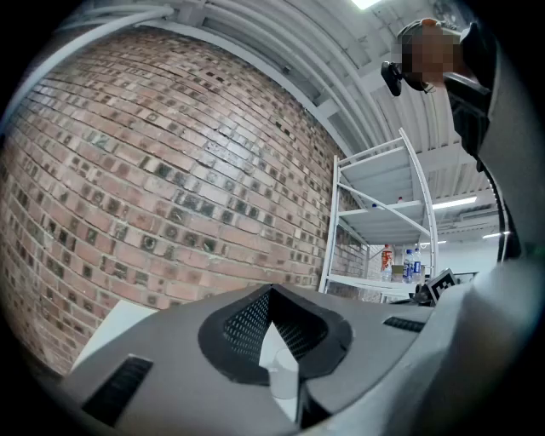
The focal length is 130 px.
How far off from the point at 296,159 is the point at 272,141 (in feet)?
0.661

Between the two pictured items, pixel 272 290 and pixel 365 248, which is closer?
pixel 272 290

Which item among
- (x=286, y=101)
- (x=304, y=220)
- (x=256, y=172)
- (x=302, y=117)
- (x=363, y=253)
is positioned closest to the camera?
(x=256, y=172)

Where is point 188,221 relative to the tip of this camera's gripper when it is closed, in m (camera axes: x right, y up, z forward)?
(-0.303, 0.034, 0.294)

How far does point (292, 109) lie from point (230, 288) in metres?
1.277

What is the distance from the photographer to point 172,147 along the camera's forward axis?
38.5cm

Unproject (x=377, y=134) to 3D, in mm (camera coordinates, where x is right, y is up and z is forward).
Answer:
(1249, 972, 1123)

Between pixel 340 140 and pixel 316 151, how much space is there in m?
0.712

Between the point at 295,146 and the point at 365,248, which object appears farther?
the point at 365,248

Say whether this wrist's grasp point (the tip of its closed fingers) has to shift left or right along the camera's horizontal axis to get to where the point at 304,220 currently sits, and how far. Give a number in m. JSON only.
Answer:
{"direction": "right", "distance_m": 0.180}

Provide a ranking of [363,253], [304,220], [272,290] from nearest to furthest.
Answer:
[272,290]
[304,220]
[363,253]

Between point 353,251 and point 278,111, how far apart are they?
1.425 meters

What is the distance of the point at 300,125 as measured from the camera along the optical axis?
2.901 feet

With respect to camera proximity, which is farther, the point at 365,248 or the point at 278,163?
the point at 365,248

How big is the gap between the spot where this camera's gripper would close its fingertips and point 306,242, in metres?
0.662

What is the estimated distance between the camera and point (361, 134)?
117.1 centimetres

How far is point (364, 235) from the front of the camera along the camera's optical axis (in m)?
1.117

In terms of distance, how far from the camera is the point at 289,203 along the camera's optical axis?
0.695 m

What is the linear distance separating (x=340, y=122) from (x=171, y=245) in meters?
1.863

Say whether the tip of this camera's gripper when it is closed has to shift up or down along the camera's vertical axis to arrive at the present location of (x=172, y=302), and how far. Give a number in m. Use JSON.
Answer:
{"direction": "down", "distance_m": 0.244}

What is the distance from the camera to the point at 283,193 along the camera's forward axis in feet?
2.229

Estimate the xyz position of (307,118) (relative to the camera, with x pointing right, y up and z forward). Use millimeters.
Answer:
(318, 888, 982)

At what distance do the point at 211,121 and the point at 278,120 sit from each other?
466 millimetres

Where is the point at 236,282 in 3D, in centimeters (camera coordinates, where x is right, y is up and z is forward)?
(-14.6, -26.5, 47.3)

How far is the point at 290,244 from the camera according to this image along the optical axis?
66.4 centimetres

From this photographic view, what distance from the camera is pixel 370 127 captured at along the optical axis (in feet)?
3.567

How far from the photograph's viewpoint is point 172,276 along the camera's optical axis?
1.132 ft
